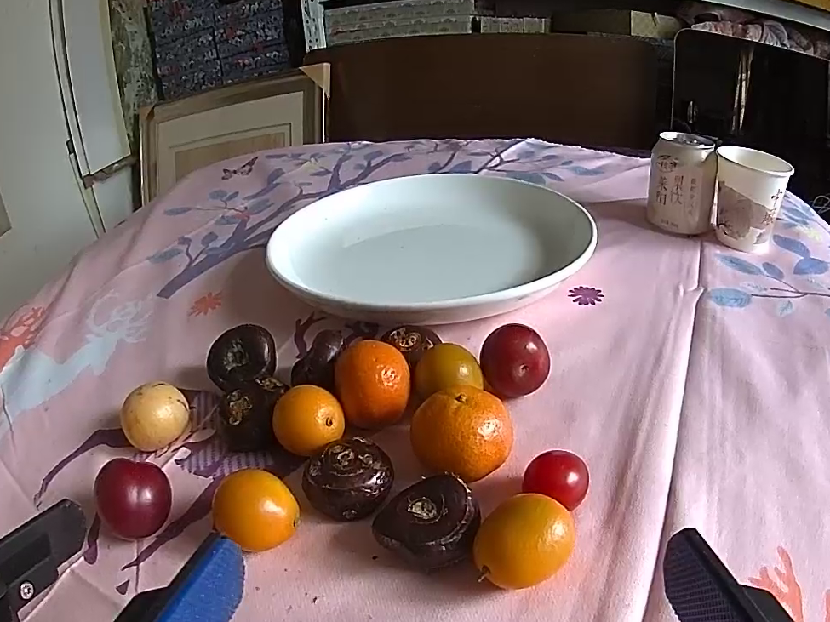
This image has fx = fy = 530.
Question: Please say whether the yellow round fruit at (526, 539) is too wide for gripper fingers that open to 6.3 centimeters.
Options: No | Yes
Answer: No

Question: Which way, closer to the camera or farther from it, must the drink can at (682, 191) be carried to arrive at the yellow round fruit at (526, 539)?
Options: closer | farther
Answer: closer

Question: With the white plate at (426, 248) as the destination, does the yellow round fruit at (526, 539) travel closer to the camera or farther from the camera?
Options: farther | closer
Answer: farther

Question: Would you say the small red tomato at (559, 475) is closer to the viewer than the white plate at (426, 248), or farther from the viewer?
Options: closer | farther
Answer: closer

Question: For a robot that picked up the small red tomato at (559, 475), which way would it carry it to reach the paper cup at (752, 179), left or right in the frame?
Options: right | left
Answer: right

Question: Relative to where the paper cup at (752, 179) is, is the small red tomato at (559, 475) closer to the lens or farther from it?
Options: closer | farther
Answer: closer

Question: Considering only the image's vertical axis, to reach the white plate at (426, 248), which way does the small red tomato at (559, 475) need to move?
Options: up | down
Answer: up

